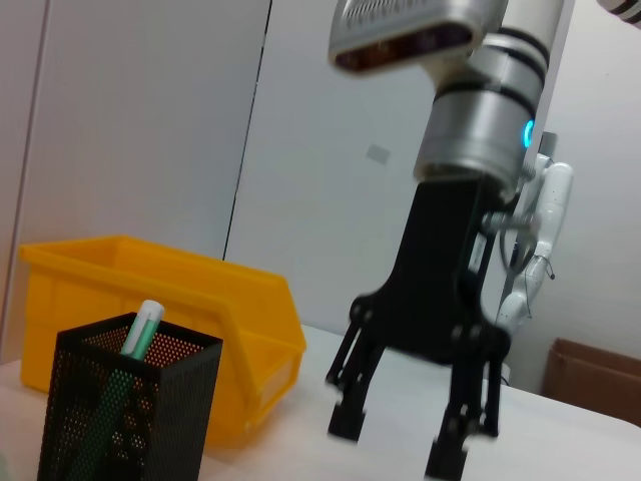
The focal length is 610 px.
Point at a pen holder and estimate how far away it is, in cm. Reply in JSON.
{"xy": [127, 418], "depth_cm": 33.7}
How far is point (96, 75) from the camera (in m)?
0.591
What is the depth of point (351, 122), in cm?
85.7
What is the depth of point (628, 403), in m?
2.344
